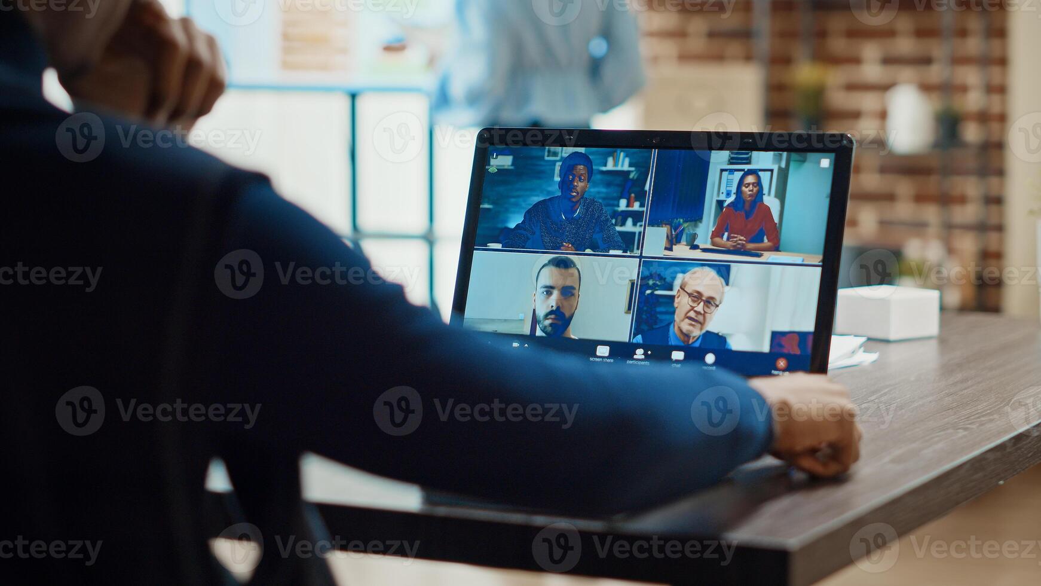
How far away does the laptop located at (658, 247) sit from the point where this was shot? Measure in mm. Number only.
1470
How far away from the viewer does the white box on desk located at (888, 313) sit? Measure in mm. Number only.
1985
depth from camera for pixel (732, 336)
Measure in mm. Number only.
1427
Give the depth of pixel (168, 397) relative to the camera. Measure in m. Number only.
0.968
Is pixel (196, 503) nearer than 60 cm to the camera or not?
No
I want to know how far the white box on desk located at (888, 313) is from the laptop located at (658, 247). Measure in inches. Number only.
24.6
